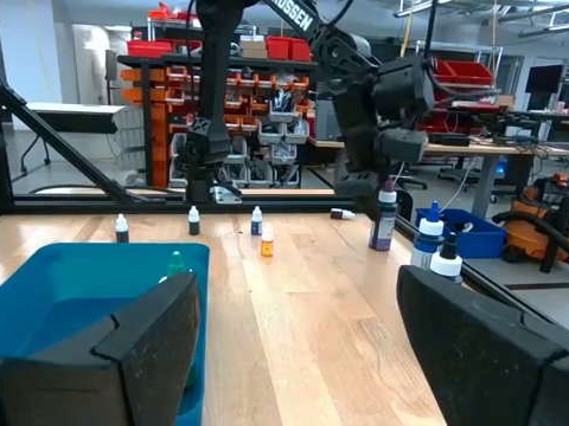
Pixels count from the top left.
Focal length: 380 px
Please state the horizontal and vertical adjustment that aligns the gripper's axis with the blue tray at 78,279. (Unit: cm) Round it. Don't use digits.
Twenty-two centimetres left, seventeen centimetres down

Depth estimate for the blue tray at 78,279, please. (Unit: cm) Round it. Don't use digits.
Forty-four centimetres

